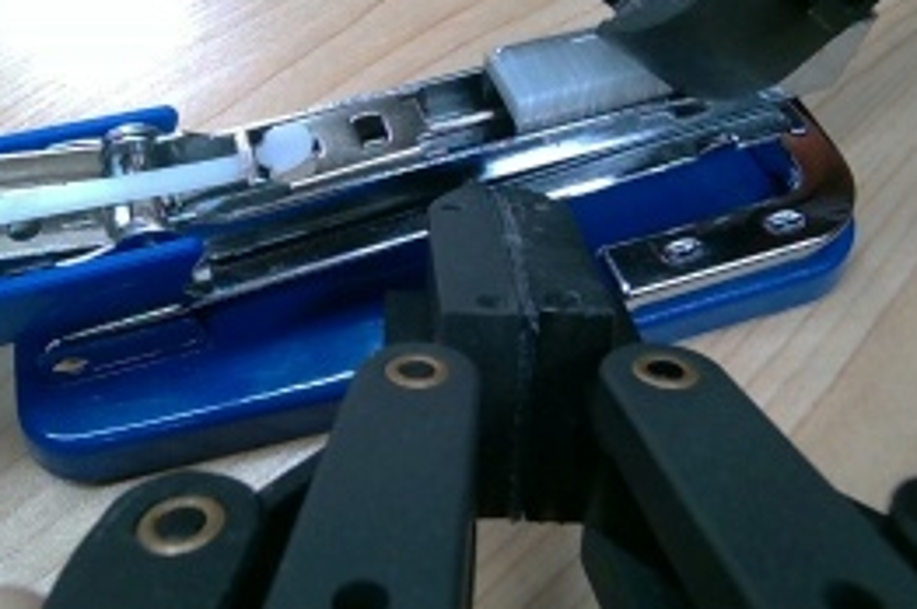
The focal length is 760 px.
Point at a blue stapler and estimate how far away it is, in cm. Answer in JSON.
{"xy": [183, 264], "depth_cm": 9.3}
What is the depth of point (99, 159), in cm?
10.0
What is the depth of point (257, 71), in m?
0.155
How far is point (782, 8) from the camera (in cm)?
8.7
